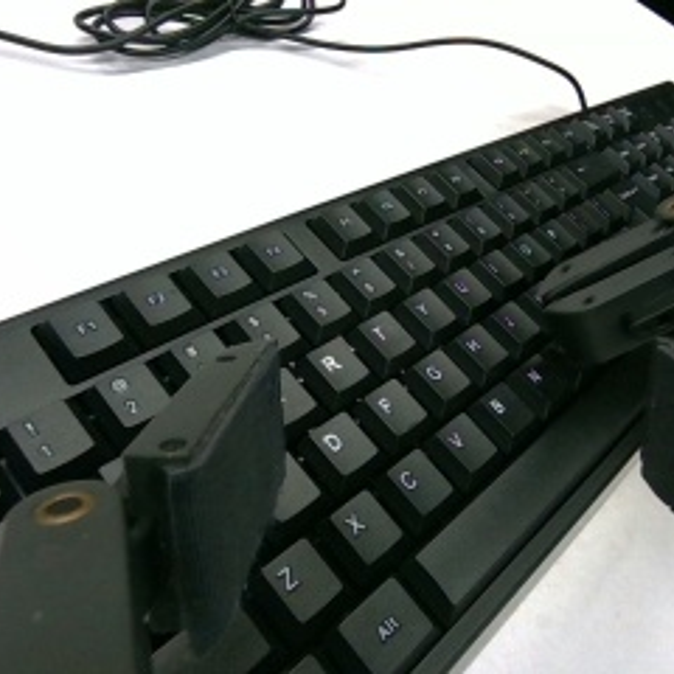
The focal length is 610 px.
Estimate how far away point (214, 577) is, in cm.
7.2
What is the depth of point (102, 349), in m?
0.14
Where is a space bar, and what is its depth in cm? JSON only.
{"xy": [484, 537], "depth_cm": 15.2}
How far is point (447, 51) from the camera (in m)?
0.35
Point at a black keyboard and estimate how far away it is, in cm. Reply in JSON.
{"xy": [461, 439], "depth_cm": 16.5}
